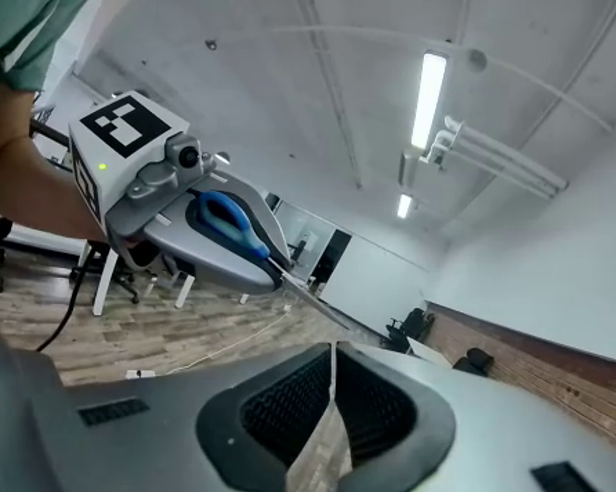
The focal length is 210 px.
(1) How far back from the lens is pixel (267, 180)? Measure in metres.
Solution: Approx. 6.215 metres
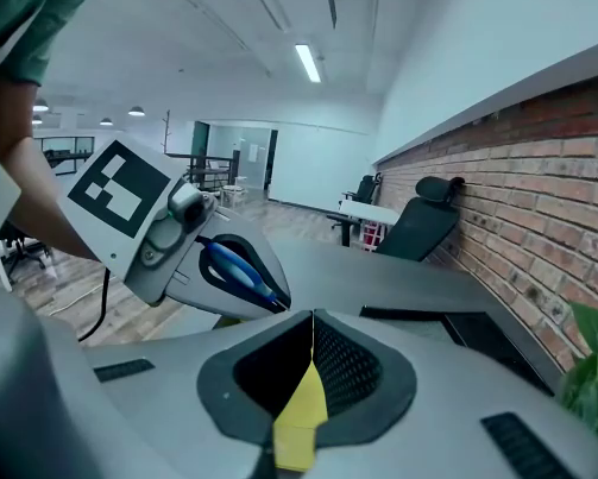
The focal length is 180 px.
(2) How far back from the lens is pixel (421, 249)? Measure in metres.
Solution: Approx. 0.715 metres
